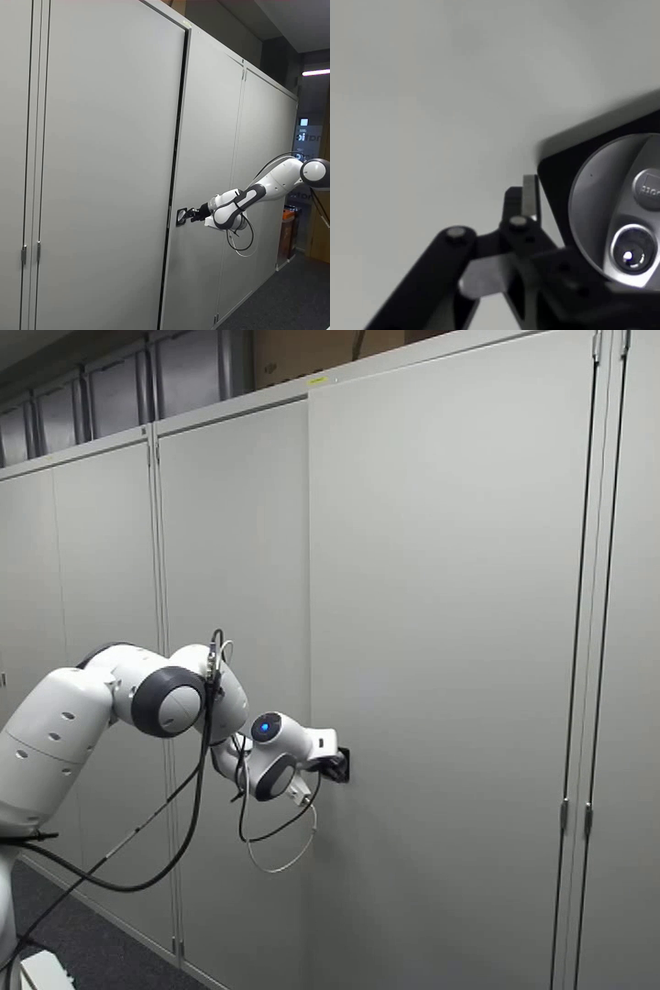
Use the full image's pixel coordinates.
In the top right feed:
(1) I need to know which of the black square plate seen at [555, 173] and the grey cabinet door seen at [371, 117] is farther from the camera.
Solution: the grey cabinet door
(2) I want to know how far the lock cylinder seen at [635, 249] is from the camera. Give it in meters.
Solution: 0.17 meters
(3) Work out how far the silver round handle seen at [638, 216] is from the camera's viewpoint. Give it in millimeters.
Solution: 172 millimeters
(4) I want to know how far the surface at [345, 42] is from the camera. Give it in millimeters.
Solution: 263 millimeters
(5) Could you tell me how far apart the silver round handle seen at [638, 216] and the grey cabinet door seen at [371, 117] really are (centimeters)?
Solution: 17 centimeters
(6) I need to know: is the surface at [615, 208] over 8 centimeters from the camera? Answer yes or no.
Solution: yes
